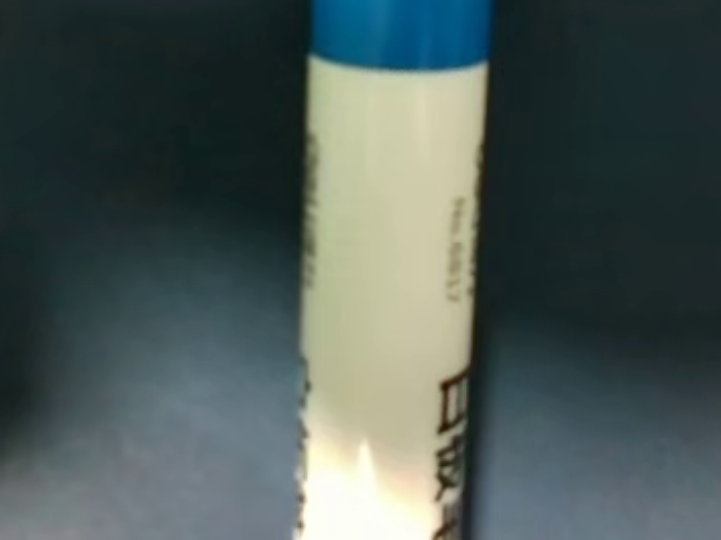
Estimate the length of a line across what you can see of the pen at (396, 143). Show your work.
Physical span ≈ 1.6 cm
Opposite edges: (307, 141), (484, 146)
Apparent span = √((484 - 307)² + (146 - 141)²) = 177 px
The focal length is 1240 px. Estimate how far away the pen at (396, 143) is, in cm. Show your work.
Depth = focal length × physical span / apparent span = 1240 × 1.6 / 177 = 11.2 cm
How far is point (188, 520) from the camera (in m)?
0.131
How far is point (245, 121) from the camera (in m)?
0.120
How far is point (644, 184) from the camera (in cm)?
12.1
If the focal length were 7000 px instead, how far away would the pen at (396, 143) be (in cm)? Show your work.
Depth = focal length × physical span / apparent span = 7000 × 1.6 / 177 = 63.3 cm
